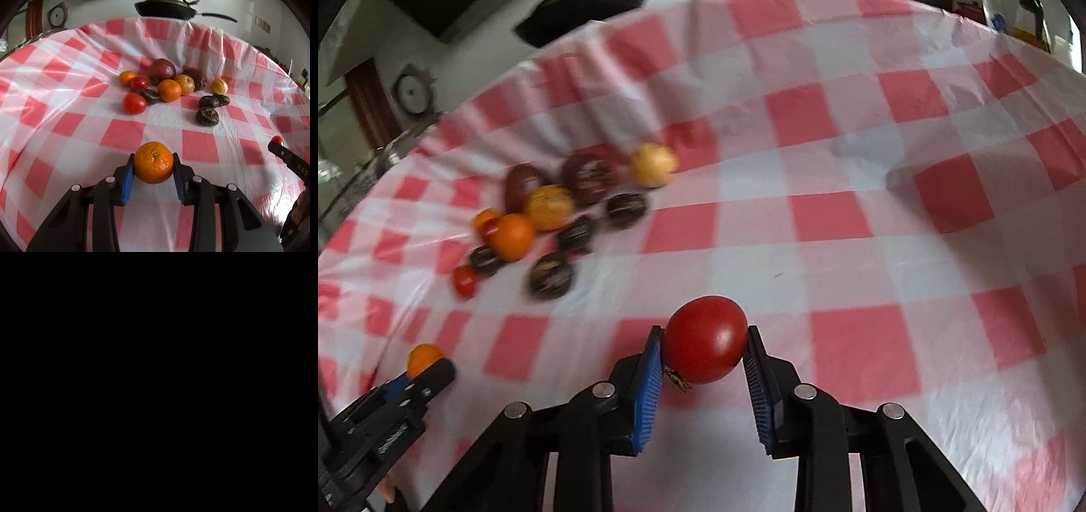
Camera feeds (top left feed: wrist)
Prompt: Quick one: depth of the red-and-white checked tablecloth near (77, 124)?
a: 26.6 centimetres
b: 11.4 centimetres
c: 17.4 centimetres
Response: c

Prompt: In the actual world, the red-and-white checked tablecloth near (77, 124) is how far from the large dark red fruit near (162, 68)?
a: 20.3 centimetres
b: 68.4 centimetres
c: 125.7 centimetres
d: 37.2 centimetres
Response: a

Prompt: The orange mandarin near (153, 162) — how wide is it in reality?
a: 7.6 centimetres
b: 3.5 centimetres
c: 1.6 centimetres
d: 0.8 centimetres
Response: b

